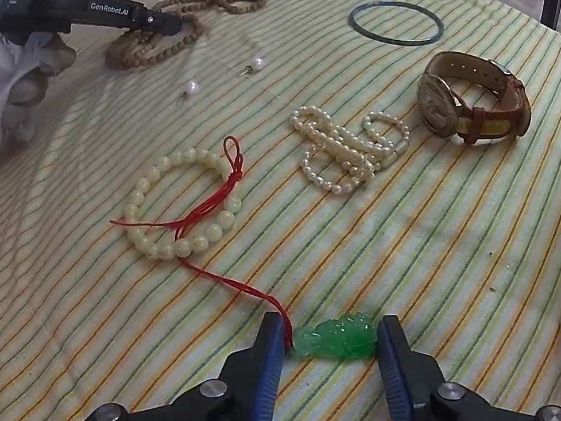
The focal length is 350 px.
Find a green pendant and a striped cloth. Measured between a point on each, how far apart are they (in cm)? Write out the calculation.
Green pendant: at (350, 335), depth ≈ 11.6 cm
Striped cloth: at (465, 242), depth ≈ 13.3 cm
Gap across the image ≈ 5.6 cm
Depth gap = 13.3 - 11.6 = 1.7 cm
Distance = √(gap across the image² + depth gap²) = √(5.6² + 1.7²) = 5.9 cm
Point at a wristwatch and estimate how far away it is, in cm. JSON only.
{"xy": [445, 112], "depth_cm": 15.3}
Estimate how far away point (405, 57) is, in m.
0.20
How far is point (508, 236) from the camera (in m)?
0.13
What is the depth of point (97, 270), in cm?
13.7
